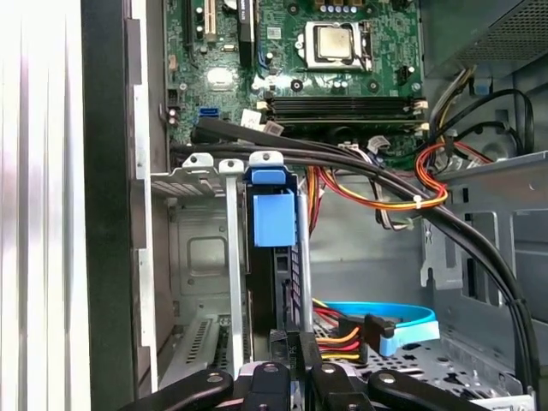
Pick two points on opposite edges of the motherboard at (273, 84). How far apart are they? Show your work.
Real size ≈ 24.4 cm
Opposite edges: (166, 84), (421, 84)
Size in the image = 421 - 166 = 255 px
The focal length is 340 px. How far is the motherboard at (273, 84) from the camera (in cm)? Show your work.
Distance from the camera = focal length · real size / size in the image = 340 · 24.4 / 255 = 32.5 cm
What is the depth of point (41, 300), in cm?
30.7
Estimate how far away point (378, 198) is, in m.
0.272
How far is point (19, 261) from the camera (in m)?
0.306
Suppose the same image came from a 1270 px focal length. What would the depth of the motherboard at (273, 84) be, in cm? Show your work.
Distance from the camera = focal length · real size / size in the image = 1270 · 24.4 / 255 = 121.5 cm
